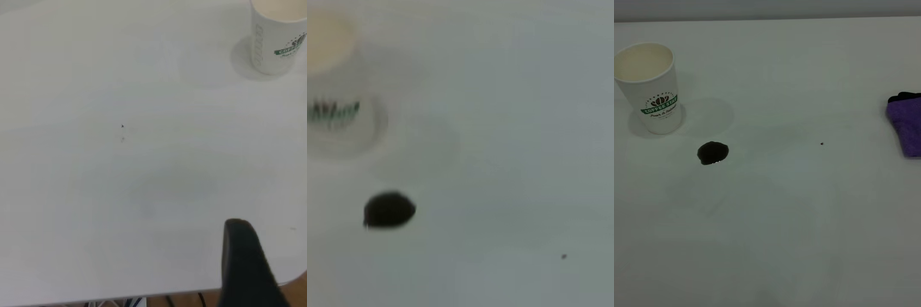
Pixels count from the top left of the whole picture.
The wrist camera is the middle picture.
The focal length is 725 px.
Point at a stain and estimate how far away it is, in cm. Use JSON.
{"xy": [388, 210], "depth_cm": 64.4}
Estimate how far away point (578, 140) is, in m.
0.67
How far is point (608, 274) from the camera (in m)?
0.59
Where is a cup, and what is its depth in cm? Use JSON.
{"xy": [318, 79], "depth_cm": 59.2}
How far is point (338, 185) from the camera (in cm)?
66.4
